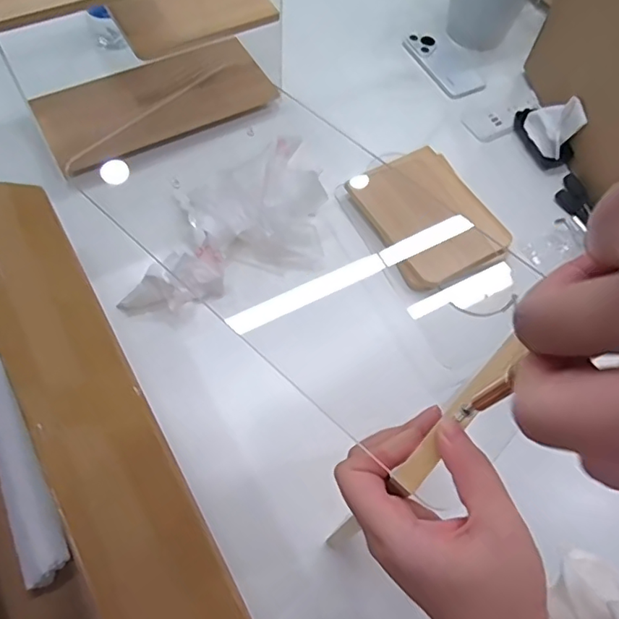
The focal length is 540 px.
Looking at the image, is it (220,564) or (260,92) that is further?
(260,92)

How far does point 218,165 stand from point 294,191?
0.405ft

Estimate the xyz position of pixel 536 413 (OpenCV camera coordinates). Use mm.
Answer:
(56, 26, 133)

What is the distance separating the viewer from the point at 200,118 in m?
0.761

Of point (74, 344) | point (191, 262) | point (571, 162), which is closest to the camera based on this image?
point (74, 344)

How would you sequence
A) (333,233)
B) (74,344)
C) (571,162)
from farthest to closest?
(571,162), (333,233), (74,344)

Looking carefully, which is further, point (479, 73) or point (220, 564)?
point (479, 73)

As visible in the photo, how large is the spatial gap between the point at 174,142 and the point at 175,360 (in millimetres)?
322

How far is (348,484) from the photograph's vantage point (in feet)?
0.839

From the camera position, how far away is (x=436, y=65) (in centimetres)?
87.4

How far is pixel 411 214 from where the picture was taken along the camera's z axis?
0.691 metres

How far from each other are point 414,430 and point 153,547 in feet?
0.820

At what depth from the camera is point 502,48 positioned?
902 millimetres

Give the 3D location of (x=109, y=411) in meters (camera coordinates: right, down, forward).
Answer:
(-0.171, 0.087, 0.461)

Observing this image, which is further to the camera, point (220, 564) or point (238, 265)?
point (238, 265)

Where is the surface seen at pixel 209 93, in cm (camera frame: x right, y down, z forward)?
(-14.4, -31.0, 77.4)

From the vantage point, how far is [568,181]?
75.6 centimetres

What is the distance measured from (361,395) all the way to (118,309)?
30.7cm

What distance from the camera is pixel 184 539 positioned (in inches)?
16.79

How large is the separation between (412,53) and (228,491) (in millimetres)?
739

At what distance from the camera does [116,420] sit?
46.0cm

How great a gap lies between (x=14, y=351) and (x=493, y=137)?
69.3cm

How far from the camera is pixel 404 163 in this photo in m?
0.751
